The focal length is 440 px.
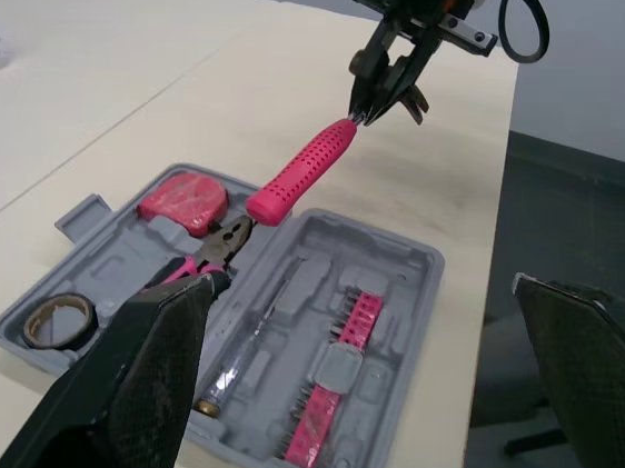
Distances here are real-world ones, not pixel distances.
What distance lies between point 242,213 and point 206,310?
271 mm

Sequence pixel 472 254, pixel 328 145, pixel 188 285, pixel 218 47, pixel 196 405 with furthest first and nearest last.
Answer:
pixel 218 47 → pixel 472 254 → pixel 328 145 → pixel 196 405 → pixel 188 285

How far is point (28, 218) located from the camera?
0.355 meters

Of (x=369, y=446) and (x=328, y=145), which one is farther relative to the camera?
(x=328, y=145)

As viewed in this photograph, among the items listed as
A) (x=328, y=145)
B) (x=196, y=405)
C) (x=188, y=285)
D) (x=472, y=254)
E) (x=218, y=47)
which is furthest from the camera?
(x=218, y=47)

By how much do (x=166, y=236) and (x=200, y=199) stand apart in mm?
42

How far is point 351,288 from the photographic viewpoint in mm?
309

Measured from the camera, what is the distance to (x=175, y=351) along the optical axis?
76 mm

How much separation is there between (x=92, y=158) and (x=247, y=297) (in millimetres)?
232

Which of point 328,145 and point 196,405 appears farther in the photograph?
point 328,145

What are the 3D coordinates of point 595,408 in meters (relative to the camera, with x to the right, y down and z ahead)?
(0.047, 0.029, 0.070)

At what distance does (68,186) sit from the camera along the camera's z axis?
0.385 m

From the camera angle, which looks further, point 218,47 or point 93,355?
point 218,47

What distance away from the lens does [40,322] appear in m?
0.278

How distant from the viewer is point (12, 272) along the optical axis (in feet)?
1.038

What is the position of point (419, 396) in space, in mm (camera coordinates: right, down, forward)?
(68, 103, 271)

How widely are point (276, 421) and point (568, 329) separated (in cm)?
20.1

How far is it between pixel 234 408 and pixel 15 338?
0.142 metres

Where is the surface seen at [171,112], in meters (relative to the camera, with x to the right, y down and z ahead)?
(-0.151, -0.130, 0.480)

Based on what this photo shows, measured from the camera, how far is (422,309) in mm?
298

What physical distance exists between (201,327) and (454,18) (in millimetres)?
295

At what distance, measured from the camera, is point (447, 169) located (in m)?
0.439

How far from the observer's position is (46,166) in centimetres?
40.4
